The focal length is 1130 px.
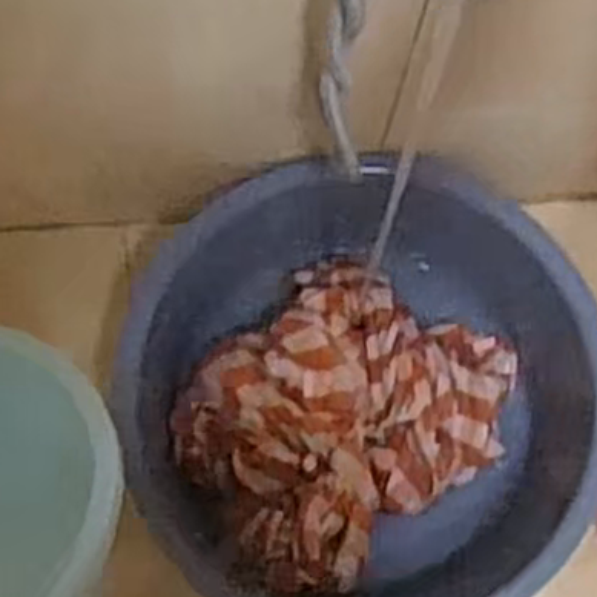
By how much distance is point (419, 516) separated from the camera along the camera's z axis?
47.29 inches

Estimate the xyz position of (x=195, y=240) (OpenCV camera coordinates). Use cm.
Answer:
(-10.8, -6.0, 119.5)

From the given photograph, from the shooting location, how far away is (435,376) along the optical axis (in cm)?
122.1

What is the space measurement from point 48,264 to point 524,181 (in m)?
0.569

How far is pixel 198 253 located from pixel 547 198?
434 mm

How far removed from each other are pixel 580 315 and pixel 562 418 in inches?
5.76

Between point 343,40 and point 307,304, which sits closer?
point 343,40

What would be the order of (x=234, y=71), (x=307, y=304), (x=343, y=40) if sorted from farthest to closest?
(x=307, y=304) → (x=234, y=71) → (x=343, y=40)

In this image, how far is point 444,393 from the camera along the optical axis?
1229 mm

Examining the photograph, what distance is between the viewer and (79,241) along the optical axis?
132.8 cm

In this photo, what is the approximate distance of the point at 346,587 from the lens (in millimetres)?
1169

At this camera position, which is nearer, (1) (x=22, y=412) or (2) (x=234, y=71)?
(1) (x=22, y=412)

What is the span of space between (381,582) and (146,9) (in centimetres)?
62.5

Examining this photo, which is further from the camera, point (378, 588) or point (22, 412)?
point (378, 588)

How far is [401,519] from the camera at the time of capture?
1193 mm

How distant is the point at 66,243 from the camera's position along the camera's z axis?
52.49 inches

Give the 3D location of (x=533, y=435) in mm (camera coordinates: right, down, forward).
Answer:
(267, 156, 1291)

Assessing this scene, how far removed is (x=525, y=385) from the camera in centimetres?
129.2

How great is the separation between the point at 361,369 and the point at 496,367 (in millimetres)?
194

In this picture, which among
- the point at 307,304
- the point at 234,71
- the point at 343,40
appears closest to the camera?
the point at 343,40

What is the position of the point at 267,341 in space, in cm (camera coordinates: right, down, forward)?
(-3.3, 4.6, 119.5)

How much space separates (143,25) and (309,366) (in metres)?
0.367

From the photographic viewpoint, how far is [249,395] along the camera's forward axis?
1.179 metres
